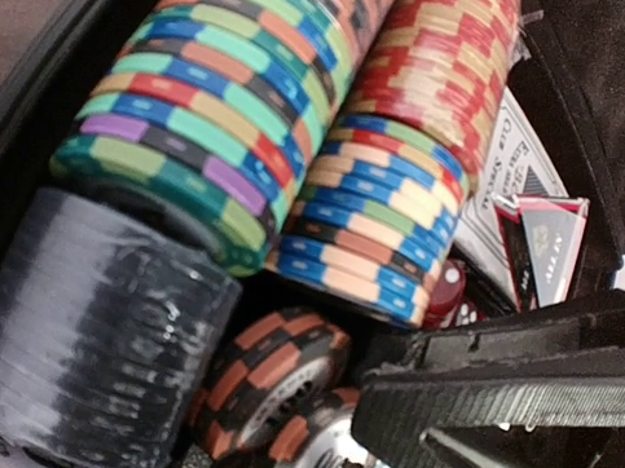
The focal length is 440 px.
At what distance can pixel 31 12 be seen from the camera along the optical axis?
0.235ft

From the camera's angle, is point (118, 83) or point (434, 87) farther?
point (434, 87)

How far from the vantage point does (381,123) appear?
8.6cm

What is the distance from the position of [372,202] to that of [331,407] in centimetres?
4.2

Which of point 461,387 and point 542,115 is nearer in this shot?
point 461,387

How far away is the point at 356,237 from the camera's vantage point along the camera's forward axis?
79mm

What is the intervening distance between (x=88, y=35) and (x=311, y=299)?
68 mm

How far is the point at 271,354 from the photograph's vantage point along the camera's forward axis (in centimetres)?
7.7

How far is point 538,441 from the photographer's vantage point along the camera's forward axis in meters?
0.100

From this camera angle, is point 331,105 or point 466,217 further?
point 466,217

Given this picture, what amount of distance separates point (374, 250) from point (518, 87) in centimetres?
10.8

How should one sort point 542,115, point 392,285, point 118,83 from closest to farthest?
point 118,83 < point 392,285 < point 542,115

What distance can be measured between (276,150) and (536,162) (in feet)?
0.428

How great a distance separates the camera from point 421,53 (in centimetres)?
9.0

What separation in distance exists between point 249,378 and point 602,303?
0.093 m

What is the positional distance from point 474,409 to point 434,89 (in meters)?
0.065

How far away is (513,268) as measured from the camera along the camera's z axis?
13.9 centimetres

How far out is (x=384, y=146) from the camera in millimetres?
84

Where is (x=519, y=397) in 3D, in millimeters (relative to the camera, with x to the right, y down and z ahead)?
(38, 30, 70)

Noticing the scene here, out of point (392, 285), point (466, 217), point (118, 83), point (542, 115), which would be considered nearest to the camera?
point (118, 83)

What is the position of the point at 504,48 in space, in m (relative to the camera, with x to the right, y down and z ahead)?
(0.049, -0.048, 0.098)

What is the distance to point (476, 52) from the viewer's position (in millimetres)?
92

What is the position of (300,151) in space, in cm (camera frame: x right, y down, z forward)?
(-0.2, -1.3, 6.7)
